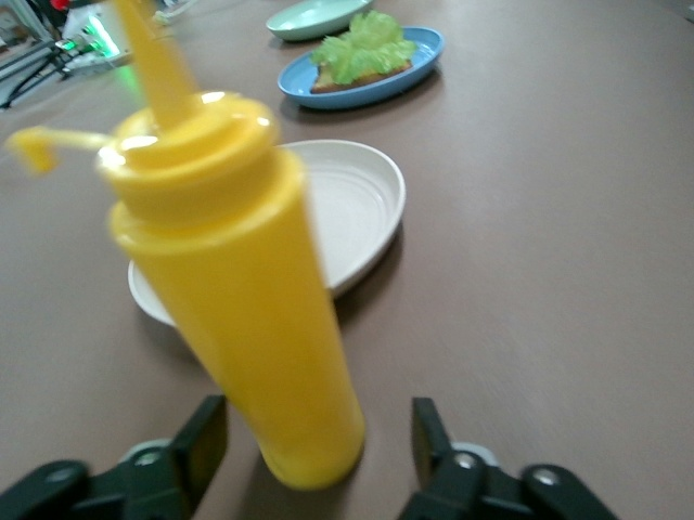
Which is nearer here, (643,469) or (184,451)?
(184,451)

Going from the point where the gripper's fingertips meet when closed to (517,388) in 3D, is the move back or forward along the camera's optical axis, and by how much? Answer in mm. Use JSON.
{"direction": "forward", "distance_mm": 22}

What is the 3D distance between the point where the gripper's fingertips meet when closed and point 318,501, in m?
0.040

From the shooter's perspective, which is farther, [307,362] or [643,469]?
[643,469]

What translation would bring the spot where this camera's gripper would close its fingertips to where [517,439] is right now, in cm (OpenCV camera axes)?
(7.9, 1.3, 0.6)

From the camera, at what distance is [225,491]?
0.603ft

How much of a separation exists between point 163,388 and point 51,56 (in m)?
1.053

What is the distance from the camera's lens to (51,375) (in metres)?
0.263

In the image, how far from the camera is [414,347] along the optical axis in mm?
214

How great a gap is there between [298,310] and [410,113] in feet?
1.140

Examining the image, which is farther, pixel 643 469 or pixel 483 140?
pixel 483 140

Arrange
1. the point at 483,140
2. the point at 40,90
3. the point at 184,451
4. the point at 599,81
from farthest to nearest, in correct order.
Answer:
the point at 40,90
the point at 599,81
the point at 483,140
the point at 184,451

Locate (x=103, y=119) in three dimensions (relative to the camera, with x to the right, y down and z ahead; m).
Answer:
(-0.381, -0.220, 0.644)

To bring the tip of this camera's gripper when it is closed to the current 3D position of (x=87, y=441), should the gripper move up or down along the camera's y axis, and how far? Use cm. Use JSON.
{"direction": "down", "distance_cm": 3.6}

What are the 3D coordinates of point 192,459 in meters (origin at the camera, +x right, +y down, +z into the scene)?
(-0.045, 0.057, 0.119)

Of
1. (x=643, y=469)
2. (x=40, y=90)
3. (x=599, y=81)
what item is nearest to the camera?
(x=643, y=469)

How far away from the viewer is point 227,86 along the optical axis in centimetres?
61.5

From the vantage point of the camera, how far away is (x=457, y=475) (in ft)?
0.343

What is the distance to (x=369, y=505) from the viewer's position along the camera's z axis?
0.166 metres

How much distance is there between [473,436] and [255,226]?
5.41 inches

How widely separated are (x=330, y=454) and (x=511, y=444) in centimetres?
7.4

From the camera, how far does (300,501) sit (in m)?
0.173

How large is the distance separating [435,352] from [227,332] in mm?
132

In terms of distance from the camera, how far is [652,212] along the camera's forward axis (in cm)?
24.3

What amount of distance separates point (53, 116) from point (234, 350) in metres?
0.833

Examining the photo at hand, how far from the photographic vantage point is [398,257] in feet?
0.869

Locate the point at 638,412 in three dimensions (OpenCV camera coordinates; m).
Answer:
(0.116, 0.060, 0.167)
